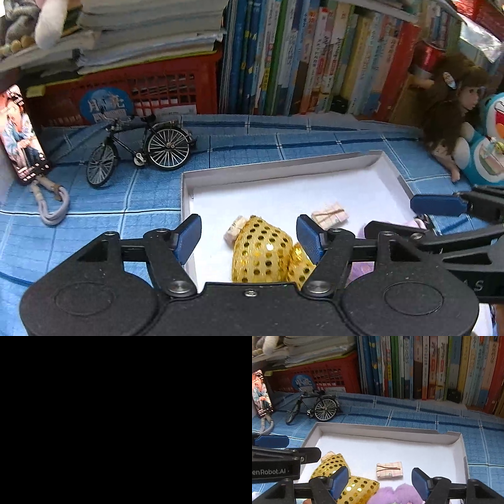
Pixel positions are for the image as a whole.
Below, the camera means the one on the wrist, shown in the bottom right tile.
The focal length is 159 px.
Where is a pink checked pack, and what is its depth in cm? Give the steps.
Location: (389, 470)
Edge pixels: (376, 471), (402, 469)
Apparent size = √((402 − 376)² + (471 − 469)²) = 26 px
True size ≈ 4.5 cm
Depth = focal length × true size ÷ apparent size = 159 × 4.5 ÷ 26 = 27.5 cm
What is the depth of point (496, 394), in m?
0.31
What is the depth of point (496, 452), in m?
0.27
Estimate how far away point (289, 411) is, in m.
0.44
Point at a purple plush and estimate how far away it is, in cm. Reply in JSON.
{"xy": [394, 498], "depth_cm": 19.7}
